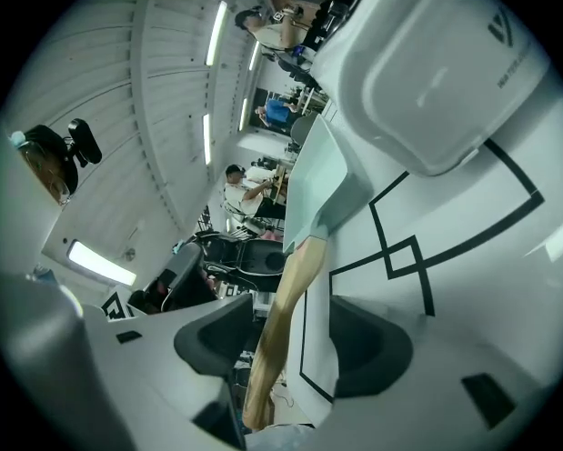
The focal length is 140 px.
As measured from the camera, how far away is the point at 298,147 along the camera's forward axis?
5018 millimetres

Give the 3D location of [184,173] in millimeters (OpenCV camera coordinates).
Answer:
(-2420, -1303, 2912)

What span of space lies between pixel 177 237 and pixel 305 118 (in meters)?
4.10

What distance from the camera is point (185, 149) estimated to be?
2.61 meters

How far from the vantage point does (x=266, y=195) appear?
7.240 ft

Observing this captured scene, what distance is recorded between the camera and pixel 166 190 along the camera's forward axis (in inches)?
87.71

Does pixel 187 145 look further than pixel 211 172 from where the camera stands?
No

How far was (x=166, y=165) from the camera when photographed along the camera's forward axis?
219.4 centimetres

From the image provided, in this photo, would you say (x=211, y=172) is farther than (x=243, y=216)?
Yes

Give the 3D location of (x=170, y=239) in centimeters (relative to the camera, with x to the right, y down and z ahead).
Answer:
(-286.1, 34.9, 299.7)

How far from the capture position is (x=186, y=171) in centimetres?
300.3

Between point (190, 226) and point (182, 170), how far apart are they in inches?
63.42

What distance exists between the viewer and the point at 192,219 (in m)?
3.74

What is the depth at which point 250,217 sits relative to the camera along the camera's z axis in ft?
7.40

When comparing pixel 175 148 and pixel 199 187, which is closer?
pixel 175 148

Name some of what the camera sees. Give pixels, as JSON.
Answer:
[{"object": "pan", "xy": [316, 190]}, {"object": "handle", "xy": [278, 312]}]

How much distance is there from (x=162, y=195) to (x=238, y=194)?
1.86m

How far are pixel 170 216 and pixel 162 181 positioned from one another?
110.5 cm
